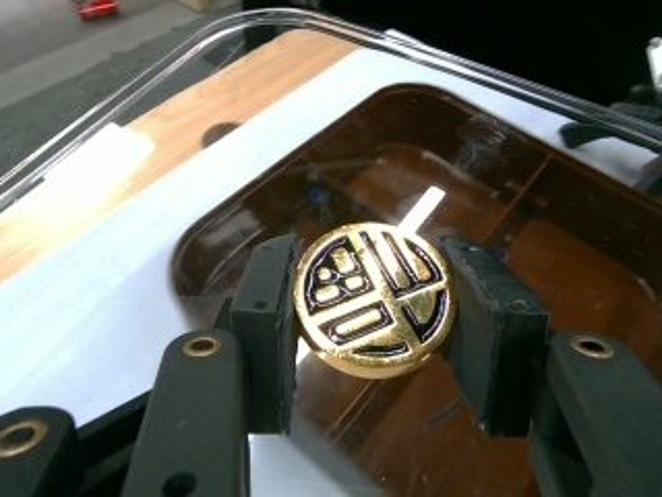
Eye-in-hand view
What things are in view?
A gold patterned disc between black gripper jaws, a clear container, a brown translucent tray, and a wooden surface with a white sheet.
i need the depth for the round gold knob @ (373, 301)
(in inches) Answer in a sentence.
Measured from the camera, the round gold knob @ (373, 301) is 3.6 in away.
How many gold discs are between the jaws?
Just one
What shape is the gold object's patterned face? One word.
Round
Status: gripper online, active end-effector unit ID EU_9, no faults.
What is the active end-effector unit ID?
EU_9
